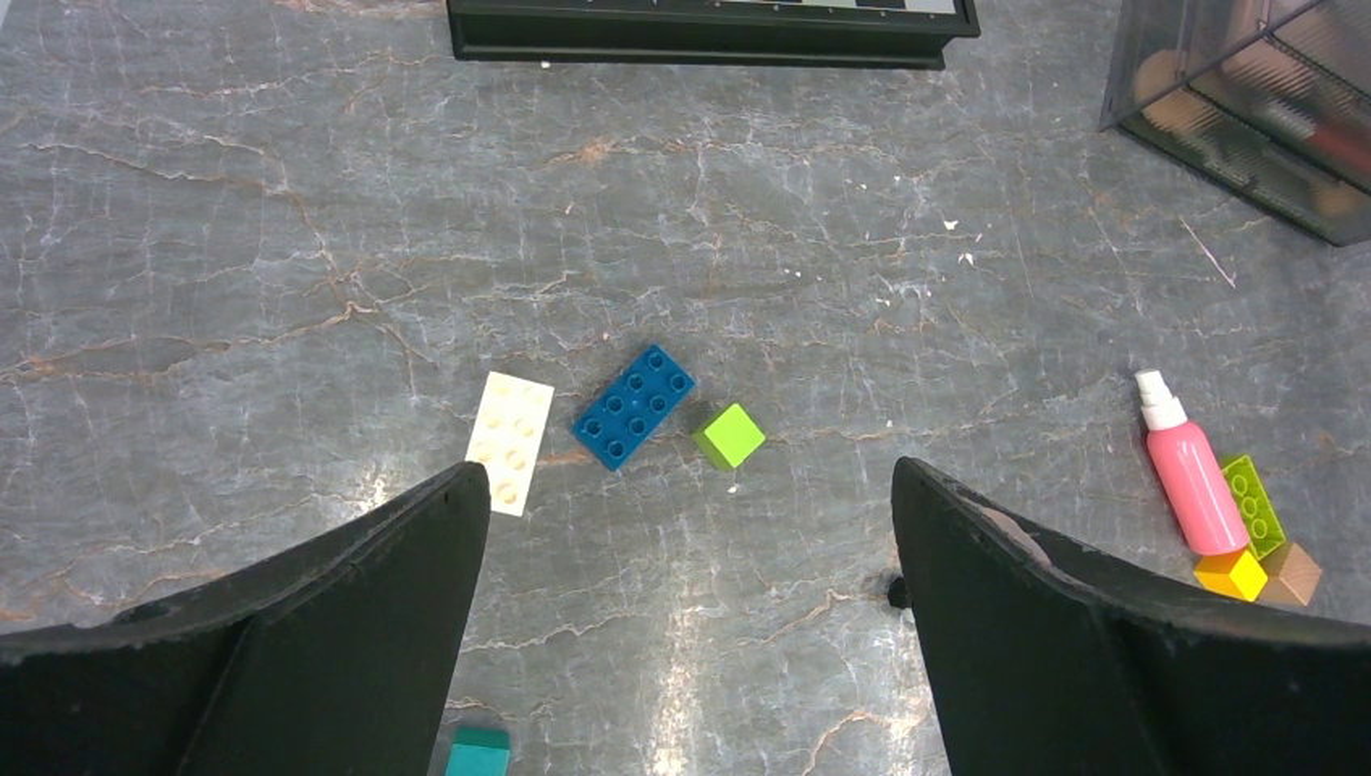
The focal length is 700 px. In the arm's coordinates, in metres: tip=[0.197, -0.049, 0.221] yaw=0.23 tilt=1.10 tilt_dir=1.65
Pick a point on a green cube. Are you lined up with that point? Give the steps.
Green cube: at (729, 435)
Going straight down, the gripper lands at: (567, 506)
Gap right in the picture: about 0.078 m
Gap up in the picture: about 0.035 m
Picture right, in the arm's axes = (cos(yaw), sin(yaw)) = (cos(0.23), sin(0.23)) = (0.974, 0.228)
Picture up, in the arm's axes = (-sin(yaw), cos(yaw)) = (-0.228, 0.974)
Move = gap right * picture right + gap up * picture up = 0.078 * (0.974, 0.228) + 0.035 * (-0.228, 0.974) = (0.068, 0.052) m
Target = tip + move = (0.197, -0.049) + (0.068, 0.052) = (0.265, 0.003) m
Length of the move = sqrt(0.068^2 + 0.052^2) = 0.086 m
Lined up (within 0.02 m)? 0.086 >= 0.02, so no
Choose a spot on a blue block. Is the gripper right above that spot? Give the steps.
Blue block: at (653, 383)
Going straight down, the gripper lands at: (567, 506)
Gap right in the picture: about 0.042 m
Gap up in the picture: about 0.063 m
Picture right, in the arm's axes = (cos(yaw), sin(yaw)) = (cos(0.23), sin(0.23)) = (0.974, 0.228)
Picture up, in the arm's axes = (-sin(yaw), cos(yaw)) = (-0.228, 0.974)
Move = gap right * picture right + gap up * picture up = 0.042 * (0.974, 0.228) + 0.063 * (-0.228, 0.974) = (0.027, 0.071) m
Target = tip + move = (0.197, -0.049) + (0.027, 0.071) = (0.224, 0.022) m
Length of the move = sqrt(0.027^2 + 0.071^2) = 0.076 m
Lined up (within 0.02 m)? 0.076 >= 0.02, so no
